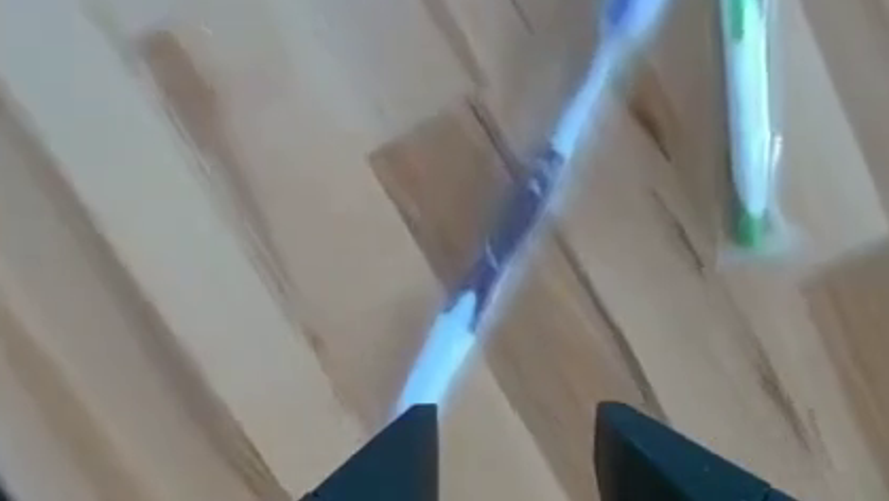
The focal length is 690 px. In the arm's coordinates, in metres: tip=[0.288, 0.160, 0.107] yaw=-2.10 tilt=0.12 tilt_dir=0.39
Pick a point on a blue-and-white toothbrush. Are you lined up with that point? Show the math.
Blue-and-white toothbrush: at (523, 215)
Where the gripper would land: (529, 263)
Gap right in the picture ≈ -0.002 m
Gap up in the picture ≈ 0.015 m
Picture right, in the arm's axes = (cos(yaw), sin(yaw)) = (cos(-2.10), sin(-2.10)) = (-0.505, -0.863)
Picture up, in the arm's axes = (-sin(yaw), cos(yaw)) = (0.863, -0.505)
Move = gap right * picture right + gap up * picture up = -0.002 * (-0.505, -0.863) + 0.015 * (0.863, -0.505) = (0.014, -0.006) m
Goal = tip + move = (0.288, 0.160) + (0.014, -0.006) = (0.302, 0.154) m
Length of the move = sqrt(0.014^2 + (-0.006)^2) = 0.015 m
Lined up (within 0.02 m)? 0.015 < 0.02, so yes
